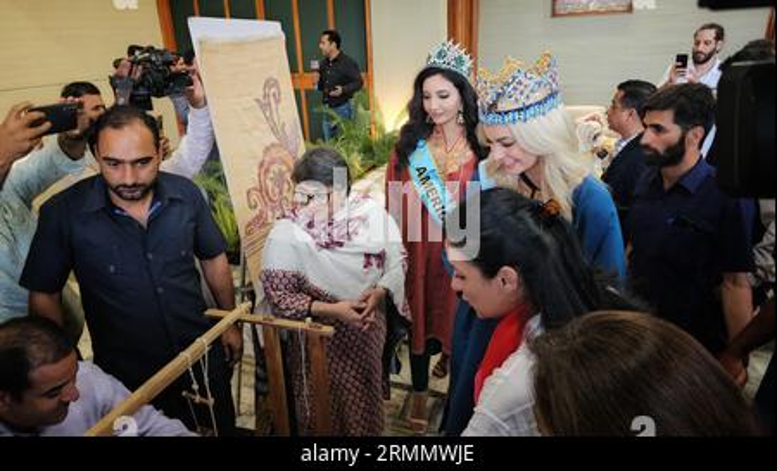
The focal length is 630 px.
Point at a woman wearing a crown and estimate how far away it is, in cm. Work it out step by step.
Pixel: (430, 197)
Endpoints: (416, 432), (448, 42)
Size in pixels = √((448 - 416)² + (432 - 42)²) = 391 px
Actual size ≈ 161.8 cm
Depth = focal length × actual size / size in pixels = 630 × 161.8 / 391 = 260.7 cm
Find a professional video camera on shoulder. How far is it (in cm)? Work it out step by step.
Pixel: (147, 76)
Endpoints: (111, 83), (185, 71)
Size in pixels = √((185 - 111)² + (83 - 71)²) = 75 px
Actual size ≈ 28.8 cm
Depth = focal length × actual size / size in pixels = 630 × 28.8 / 75 = 241.9 cm
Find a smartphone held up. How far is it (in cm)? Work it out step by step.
Pixel: (57, 118)
Endpoints: (31, 123), (76, 116)
Size in pixels = √((76 - 31)² + (123 - 116)²) = 46 px
Actual size ≈ 14.4 cm
Depth = focal length × actual size / size in pixels = 630 × 14.4 / 46 = 197.2 cm
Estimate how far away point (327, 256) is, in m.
2.14
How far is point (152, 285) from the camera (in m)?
2.02
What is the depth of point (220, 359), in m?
2.25
